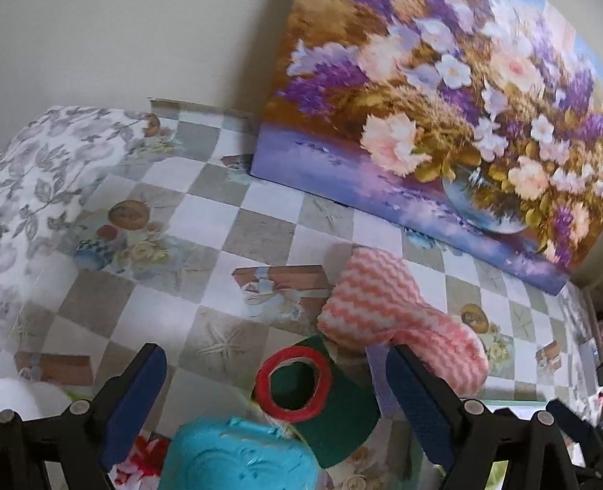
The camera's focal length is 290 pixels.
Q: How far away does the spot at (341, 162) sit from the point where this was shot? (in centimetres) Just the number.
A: 33.1
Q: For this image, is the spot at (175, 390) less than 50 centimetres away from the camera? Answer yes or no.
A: yes
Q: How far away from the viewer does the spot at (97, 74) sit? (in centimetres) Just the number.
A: 34.9
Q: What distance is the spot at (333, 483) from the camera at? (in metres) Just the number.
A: 0.181
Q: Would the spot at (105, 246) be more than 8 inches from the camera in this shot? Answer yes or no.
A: yes
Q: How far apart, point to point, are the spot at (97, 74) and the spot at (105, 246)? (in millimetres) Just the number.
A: 354
